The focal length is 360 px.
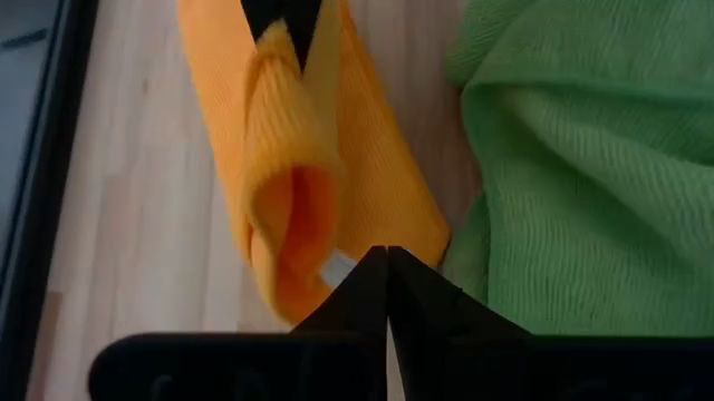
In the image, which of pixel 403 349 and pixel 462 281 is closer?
pixel 403 349

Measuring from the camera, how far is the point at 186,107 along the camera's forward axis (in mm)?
233

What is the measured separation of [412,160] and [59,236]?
25.1cm

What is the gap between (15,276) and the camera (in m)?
0.229

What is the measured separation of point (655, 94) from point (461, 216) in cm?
7.9

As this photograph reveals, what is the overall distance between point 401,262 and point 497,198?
0.063 meters

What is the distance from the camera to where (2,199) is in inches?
9.82

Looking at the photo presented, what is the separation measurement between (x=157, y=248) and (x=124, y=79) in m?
0.135

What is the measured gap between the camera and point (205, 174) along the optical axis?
0.707 ft

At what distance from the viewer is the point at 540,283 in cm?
12.5

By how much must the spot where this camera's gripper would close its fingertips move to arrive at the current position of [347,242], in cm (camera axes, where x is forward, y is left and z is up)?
(3.6, 1.5, 0.4)

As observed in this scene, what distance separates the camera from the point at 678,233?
3.97 inches

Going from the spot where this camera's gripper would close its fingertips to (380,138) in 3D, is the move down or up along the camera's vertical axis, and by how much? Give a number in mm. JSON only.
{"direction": "up", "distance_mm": 48}

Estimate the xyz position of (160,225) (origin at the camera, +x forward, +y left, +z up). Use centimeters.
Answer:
(21.9, 12.2, -1.3)

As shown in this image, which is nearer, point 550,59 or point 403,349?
point 403,349

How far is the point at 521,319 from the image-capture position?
0.415 feet

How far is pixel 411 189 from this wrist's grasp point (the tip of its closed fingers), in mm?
52

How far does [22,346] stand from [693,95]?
356 mm

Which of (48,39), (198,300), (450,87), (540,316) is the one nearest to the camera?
(540,316)

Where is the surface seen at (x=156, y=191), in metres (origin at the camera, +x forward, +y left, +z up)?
(0.226, 0.128, 0.008)

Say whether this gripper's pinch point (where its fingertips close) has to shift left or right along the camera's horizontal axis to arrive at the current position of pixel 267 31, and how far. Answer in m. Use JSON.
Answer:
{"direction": "left", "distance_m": 0.036}

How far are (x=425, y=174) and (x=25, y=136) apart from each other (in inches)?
11.16

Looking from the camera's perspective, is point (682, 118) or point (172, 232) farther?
point (172, 232)

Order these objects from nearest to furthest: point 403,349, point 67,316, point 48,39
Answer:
point 403,349, point 67,316, point 48,39

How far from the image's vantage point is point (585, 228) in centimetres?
12.4

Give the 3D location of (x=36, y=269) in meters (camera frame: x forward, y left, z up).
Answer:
(0.238, 0.216, -0.043)

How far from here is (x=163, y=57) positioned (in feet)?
0.821
